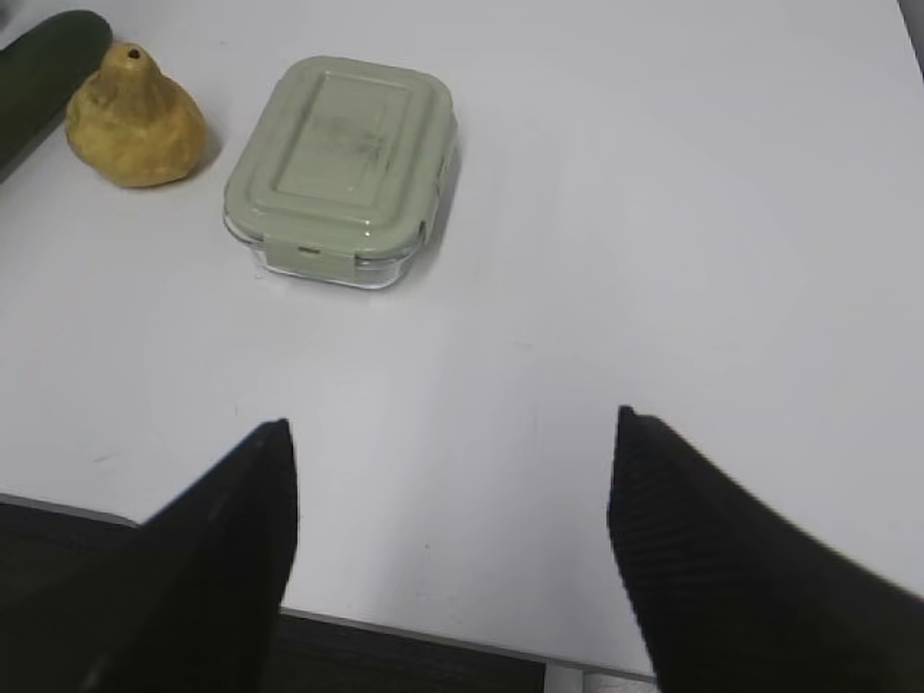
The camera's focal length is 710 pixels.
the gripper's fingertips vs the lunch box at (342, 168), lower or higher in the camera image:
lower
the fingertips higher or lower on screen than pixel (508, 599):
higher
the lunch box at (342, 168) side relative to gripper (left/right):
left
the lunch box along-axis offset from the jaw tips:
0.279 m
